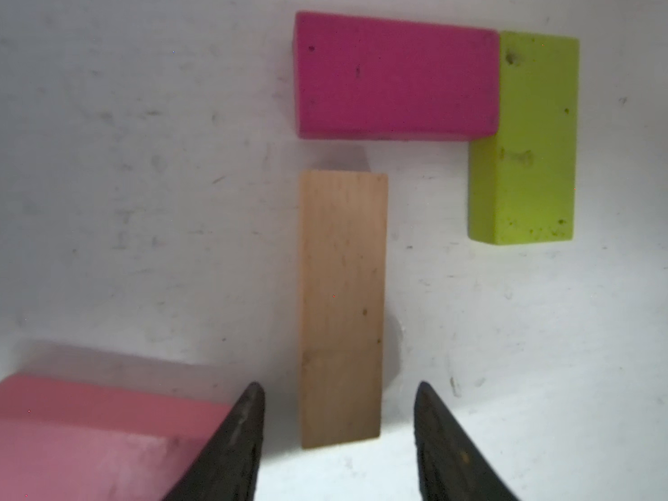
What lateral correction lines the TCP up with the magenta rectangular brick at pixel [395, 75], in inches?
Roughly 0.6 in right.
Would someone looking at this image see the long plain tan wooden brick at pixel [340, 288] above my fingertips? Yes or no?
Yes.
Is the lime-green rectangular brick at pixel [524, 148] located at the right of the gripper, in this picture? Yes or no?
yes
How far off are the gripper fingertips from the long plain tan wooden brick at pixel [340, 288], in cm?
3.5 cm away.
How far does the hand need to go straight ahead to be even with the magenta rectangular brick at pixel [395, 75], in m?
0.030 m.
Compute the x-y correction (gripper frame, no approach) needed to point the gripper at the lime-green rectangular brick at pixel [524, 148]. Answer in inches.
You'd move 2.3 in right and 2.6 in up.
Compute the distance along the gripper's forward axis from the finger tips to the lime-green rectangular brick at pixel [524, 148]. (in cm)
Looks like 3.2 cm.
